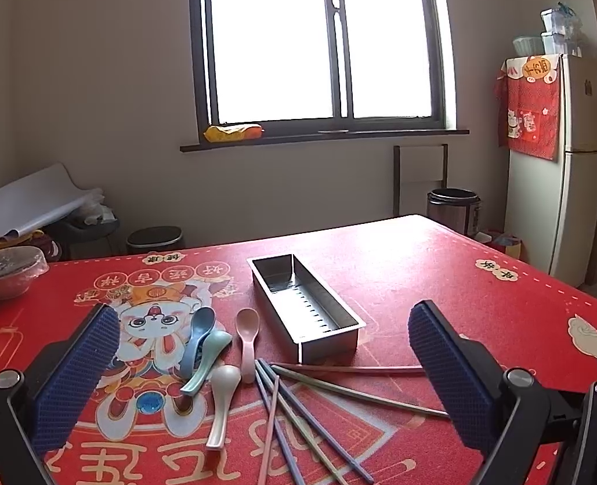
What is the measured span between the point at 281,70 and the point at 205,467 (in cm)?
166.2

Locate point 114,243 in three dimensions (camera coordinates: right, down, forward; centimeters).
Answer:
(-77.9, 1.8, 137.8)

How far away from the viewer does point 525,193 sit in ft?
5.836

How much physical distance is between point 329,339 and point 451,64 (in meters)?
1.927

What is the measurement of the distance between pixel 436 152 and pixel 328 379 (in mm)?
1718

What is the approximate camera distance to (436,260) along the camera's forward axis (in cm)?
71.9

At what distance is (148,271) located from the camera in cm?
72.4

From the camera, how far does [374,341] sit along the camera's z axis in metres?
0.482

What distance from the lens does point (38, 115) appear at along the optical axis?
3.824 ft

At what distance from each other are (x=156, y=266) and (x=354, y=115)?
4.562 feet

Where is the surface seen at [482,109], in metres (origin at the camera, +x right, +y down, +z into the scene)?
(1.136, -0.761, 1.852)

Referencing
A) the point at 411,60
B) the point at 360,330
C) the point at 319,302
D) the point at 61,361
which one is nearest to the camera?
the point at 61,361

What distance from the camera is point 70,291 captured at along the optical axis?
0.613 meters

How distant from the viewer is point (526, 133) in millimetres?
1662

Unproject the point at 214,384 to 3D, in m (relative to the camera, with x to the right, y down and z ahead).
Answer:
(-0.094, 0.168, 0.389)

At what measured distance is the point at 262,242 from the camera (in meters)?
0.868

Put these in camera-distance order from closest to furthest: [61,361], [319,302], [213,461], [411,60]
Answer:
[61,361] → [213,461] → [319,302] → [411,60]

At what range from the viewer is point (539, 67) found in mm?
1441

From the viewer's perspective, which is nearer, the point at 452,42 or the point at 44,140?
the point at 44,140

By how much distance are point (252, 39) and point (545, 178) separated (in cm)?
171.5

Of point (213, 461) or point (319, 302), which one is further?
point (319, 302)

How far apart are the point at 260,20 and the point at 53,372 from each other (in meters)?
1.771

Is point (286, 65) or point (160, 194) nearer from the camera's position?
point (160, 194)
